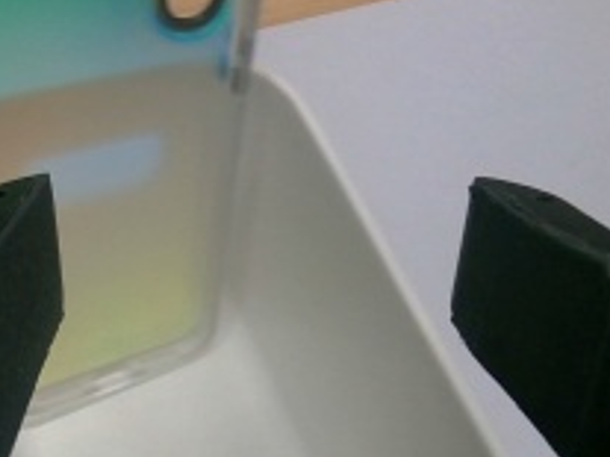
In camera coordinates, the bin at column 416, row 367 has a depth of 14.4 centimetres.
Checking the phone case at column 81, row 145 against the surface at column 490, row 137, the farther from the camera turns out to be the surface at column 490, row 137.
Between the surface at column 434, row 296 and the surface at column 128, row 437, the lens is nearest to the surface at column 128, row 437.
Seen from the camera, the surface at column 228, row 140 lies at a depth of 18.0 centimetres.
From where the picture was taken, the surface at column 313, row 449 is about 20.5 centimetres away.
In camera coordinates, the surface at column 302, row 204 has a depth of 17.0 centimetres.
